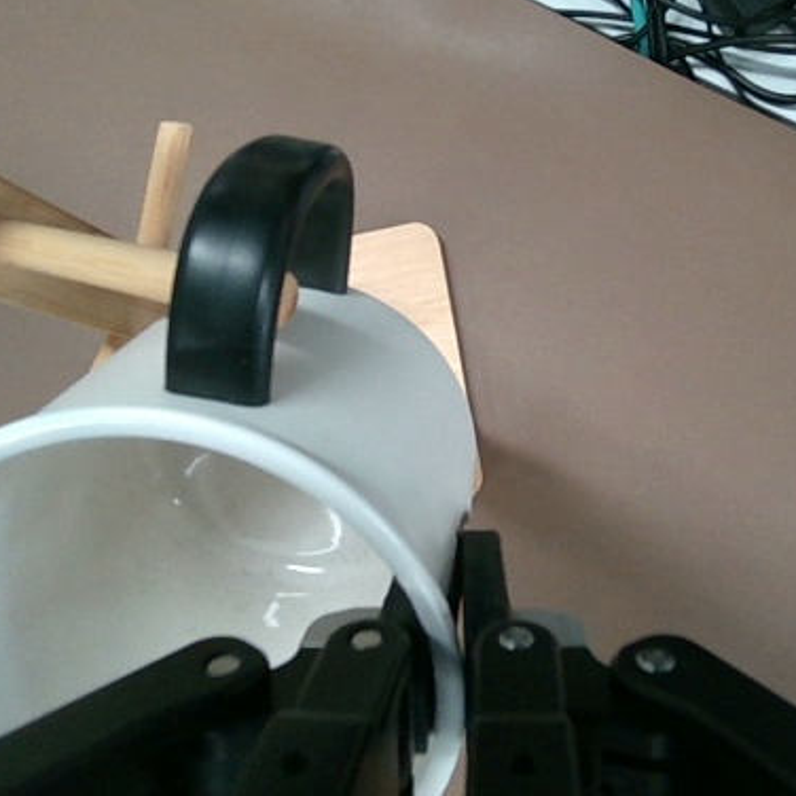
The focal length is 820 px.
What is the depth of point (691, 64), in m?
0.515
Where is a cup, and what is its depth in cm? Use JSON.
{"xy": [195, 494], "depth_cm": 20.3}
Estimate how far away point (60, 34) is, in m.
0.534
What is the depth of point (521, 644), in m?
0.118
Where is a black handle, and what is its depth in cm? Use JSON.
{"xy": [272, 214], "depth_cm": 12.4}
